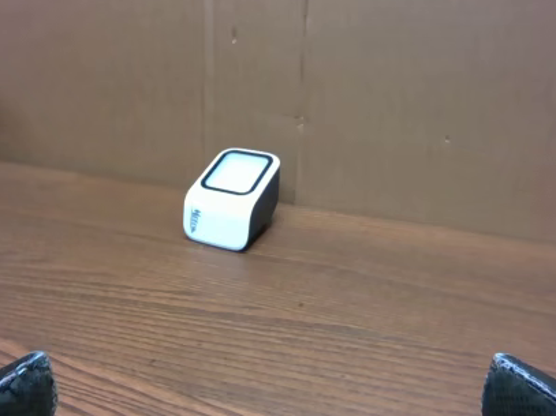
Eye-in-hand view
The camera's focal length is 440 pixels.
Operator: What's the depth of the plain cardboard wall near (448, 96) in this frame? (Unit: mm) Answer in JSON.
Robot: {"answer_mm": 549}
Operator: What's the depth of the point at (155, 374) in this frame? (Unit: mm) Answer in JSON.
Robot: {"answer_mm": 341}
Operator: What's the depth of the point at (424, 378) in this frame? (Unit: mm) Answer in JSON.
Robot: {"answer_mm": 350}
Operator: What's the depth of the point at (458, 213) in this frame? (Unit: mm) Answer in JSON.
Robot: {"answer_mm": 595}
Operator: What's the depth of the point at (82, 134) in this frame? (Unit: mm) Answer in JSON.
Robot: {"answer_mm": 744}
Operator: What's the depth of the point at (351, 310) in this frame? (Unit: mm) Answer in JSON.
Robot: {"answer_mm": 428}
